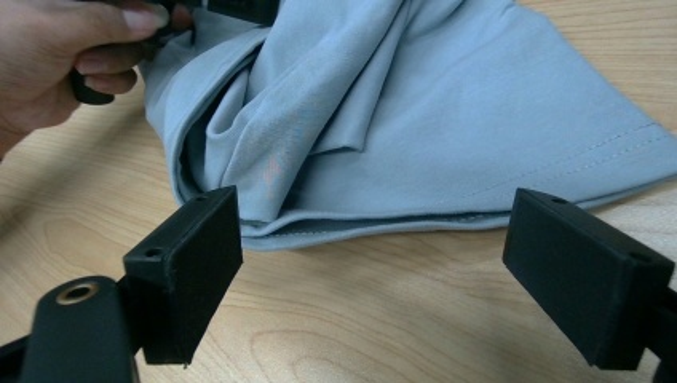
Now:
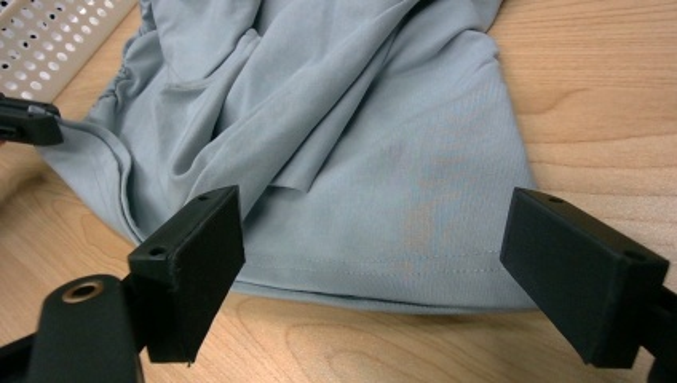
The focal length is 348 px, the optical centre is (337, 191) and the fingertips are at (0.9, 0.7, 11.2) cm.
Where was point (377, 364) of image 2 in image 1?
[339, 370]
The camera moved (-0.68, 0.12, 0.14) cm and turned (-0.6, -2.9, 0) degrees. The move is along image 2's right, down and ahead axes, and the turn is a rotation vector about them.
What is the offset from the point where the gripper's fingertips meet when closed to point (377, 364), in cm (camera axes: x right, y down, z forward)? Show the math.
Match in image 1: (339, 370)
Lens distortion: small
Without the rotation = (339, 370) rotated by (0.6, 2.9, 0) degrees = (357, 366)
Parallax in x = 357 - 377 = -20 px
Pixels from centre = 357 - 337 = 20 px
Depth = (focal length * move right - pixels from centre * move ahead) / parallax = (348 * (-0.68) - 20 * 0.14) / (-20) = (-236.64 - 2.8) / (-20) = -239.44 / (-20) = 12.0 cm
Right of the camera = (x - centre x) * depth / focal length = (377 - 337) * 12.0 / 348 = 1.4 cm
Down from the camera = (y - centre y) * depth / focal length = (364 - 191) * 12.0 / 348 = 6.0 cm
From the fingertips = (right, down, depth) - fingertips = (1.4, 6.0, 12.0) - (0.9, 0.7, 11.2) = (0.5, 5.3, 0.8) cm
Between the fingers? no
